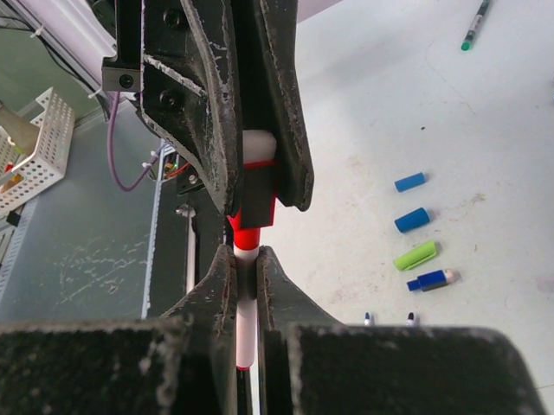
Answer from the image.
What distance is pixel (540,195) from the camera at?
around 36.1 cm
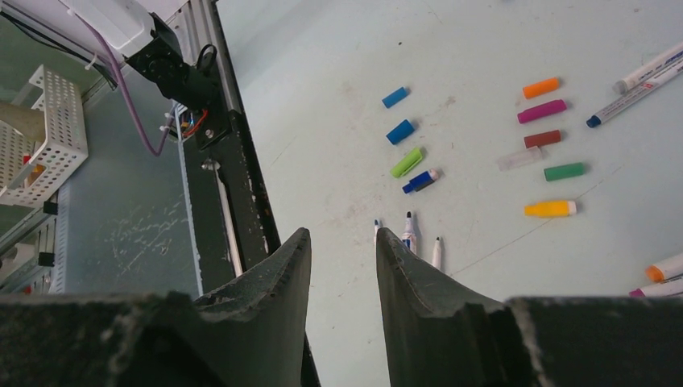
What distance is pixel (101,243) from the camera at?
around 63.4 cm
